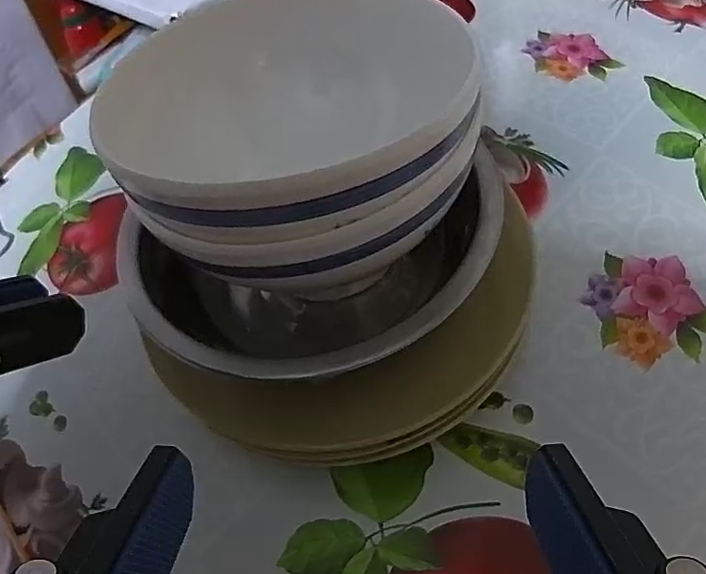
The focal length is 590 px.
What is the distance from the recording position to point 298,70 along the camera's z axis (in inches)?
7.05

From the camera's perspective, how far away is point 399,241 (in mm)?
150

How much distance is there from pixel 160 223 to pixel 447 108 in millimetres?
76

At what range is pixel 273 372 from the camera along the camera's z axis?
0.506 feet

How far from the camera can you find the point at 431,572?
17.2 centimetres

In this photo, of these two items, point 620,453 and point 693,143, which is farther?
point 693,143

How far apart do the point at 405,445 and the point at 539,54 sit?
0.25 m

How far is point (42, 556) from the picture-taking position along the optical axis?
0.19 metres

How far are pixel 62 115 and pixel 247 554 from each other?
1130mm

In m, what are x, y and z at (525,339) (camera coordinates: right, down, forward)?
(0.065, 0.020, 0.215)

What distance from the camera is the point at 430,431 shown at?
7.12 inches

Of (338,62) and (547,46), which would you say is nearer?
(338,62)

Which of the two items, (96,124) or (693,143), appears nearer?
(96,124)

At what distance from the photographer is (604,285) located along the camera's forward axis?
8.81 inches

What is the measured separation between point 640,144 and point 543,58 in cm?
8.6

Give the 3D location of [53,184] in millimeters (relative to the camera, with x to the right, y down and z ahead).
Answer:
(-181, -62, 319)

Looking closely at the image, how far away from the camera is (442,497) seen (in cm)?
18.7

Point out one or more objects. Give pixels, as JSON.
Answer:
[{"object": "steel bowl", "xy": [262, 320]}, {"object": "blue band", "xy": [317, 206]}]
